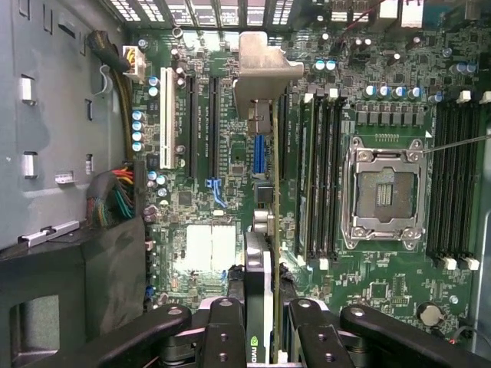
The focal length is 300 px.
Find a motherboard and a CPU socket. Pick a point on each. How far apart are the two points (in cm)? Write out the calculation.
Motherboard: at (379, 208), depth ~ 27.5 cm
CPU socket: at (384, 179), depth ~ 27.3 cm
Offset across the image ~ 2.7 cm
Depth offset = 27.5 - 27.3 = 0.2 cm
Total distance = sqrt(offset across the image**2 + depth offset**2) = sqrt(2.7**2 + 0.2**2) = 2.7 cm
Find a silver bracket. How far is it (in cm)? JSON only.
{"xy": [48, 233], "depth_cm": 16.6}
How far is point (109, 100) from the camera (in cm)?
24.3
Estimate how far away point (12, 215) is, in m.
0.144
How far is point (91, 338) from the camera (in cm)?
17.3
